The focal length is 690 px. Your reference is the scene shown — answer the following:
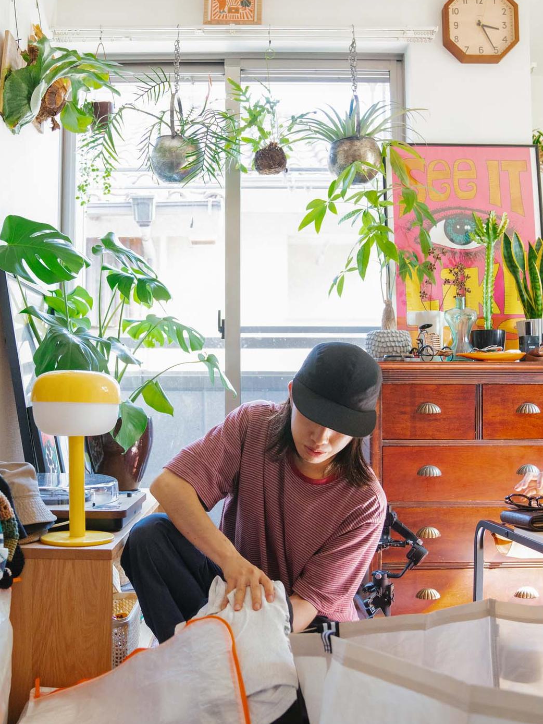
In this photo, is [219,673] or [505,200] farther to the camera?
[505,200]

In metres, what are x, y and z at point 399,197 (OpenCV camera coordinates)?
(0.59, -0.75, 3.27)

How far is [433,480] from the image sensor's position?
8.54 ft

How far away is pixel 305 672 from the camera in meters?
0.86

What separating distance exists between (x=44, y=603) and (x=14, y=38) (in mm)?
2065

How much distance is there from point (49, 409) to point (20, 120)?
53.3 inches

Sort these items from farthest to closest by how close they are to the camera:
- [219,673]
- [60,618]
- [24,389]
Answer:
1. [24,389]
2. [60,618]
3. [219,673]

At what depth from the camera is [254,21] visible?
3.26 m

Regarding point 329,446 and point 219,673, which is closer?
point 219,673

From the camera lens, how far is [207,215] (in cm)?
346

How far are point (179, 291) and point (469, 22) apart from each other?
1.83m

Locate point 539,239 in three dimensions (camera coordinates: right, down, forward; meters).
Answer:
(1.14, -0.52, 3.05)

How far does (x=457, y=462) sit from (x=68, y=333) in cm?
149

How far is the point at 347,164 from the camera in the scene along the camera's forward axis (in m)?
3.18

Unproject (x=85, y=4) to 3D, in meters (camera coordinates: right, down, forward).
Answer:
(-0.87, -1.66, 3.27)

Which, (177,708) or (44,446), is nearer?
(177,708)

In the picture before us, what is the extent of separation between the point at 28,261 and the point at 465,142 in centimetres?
212

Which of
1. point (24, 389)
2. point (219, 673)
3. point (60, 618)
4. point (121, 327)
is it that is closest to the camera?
point (219, 673)

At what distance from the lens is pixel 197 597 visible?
1.62 m

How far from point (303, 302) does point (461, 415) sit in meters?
1.12

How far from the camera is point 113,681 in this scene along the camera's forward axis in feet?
4.00

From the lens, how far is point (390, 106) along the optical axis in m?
3.43

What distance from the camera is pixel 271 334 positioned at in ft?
11.3
